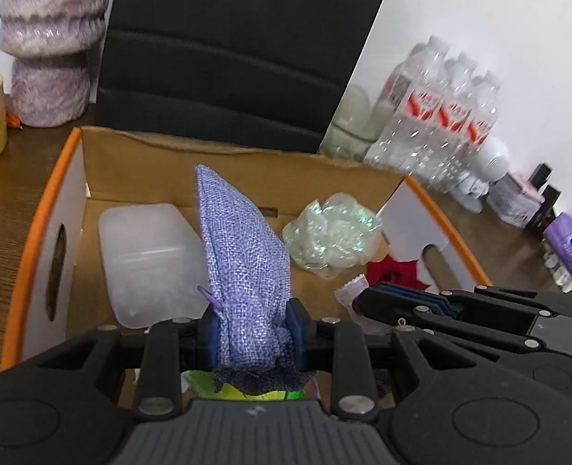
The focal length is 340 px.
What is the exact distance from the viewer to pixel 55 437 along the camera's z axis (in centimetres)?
4.2

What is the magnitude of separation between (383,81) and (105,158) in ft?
1.308

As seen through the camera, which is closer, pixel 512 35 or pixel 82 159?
pixel 82 159

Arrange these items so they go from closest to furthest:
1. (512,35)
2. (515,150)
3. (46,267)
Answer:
(46,267) < (512,35) < (515,150)

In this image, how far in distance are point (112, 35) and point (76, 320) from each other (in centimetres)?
26.0

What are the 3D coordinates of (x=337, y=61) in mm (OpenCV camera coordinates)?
(55, -173, 316)

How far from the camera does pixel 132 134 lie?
0.237 m

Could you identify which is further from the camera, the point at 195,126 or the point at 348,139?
the point at 348,139

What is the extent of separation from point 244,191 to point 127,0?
0.219 meters

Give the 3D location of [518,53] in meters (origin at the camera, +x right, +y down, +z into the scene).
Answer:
(0.408, -0.299, 0.428)

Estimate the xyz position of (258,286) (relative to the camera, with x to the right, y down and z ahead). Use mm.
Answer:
(-11, 22, 137)

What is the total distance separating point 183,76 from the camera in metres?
0.307

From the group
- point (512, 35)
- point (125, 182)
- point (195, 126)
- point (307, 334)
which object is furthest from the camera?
point (512, 35)

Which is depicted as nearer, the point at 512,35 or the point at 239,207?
the point at 239,207

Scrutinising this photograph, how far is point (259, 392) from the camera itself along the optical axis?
129mm

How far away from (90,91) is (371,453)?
17.97 inches

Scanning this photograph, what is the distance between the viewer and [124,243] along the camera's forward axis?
183mm

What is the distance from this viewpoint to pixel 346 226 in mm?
269

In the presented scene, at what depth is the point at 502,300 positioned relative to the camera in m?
0.162

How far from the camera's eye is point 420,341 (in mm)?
91

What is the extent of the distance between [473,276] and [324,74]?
0.243 metres

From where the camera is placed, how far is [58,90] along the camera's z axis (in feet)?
0.973

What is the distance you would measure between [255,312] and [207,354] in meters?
0.036
